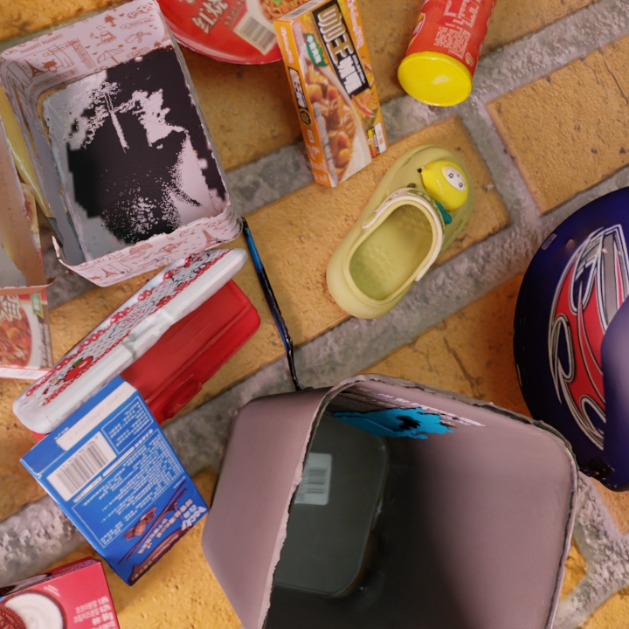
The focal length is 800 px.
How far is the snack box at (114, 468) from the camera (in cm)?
57.2
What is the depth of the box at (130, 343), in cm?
60.0
